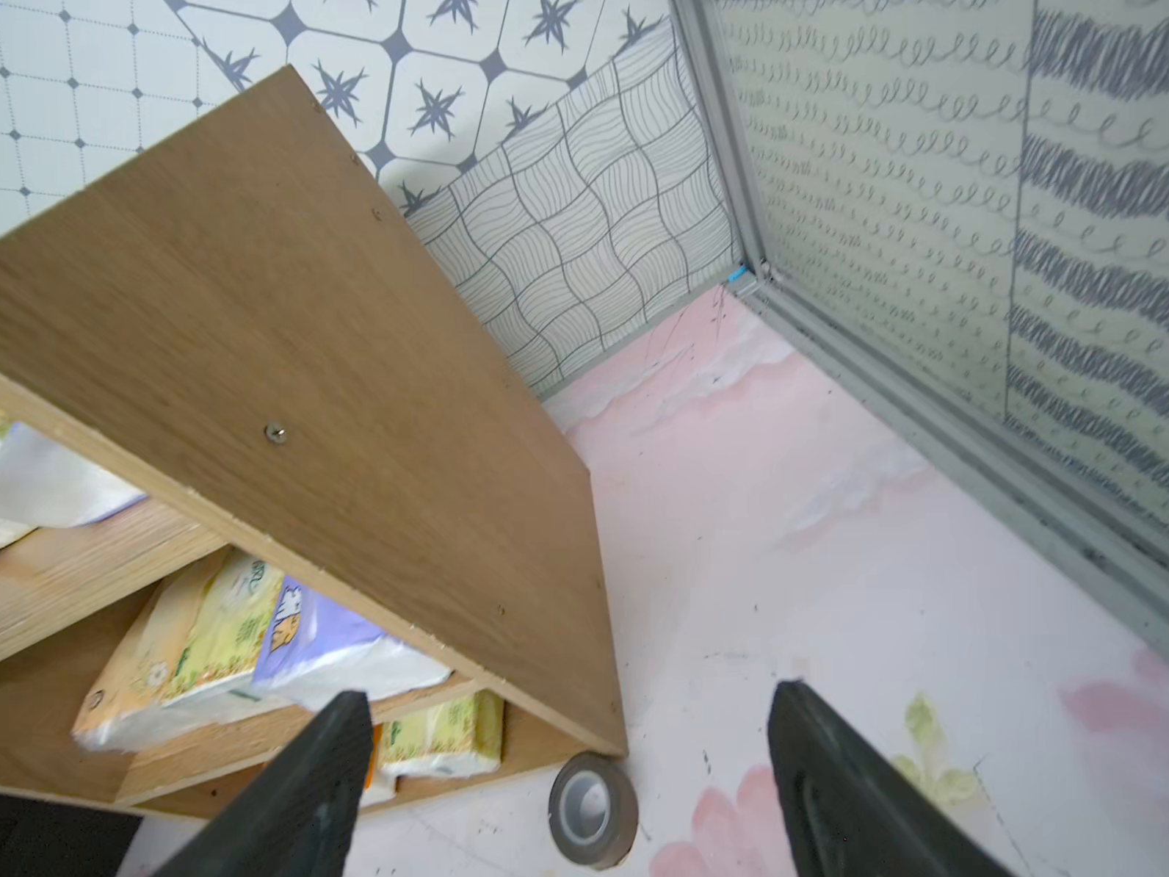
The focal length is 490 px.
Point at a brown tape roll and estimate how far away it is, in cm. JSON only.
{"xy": [595, 797], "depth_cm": 33.0}
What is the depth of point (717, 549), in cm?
41.8
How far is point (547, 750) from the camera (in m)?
0.367
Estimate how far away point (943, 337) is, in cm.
42.0
